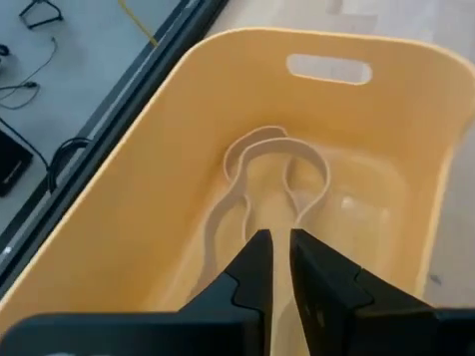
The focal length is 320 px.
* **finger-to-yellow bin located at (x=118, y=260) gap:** 9.3 cm.
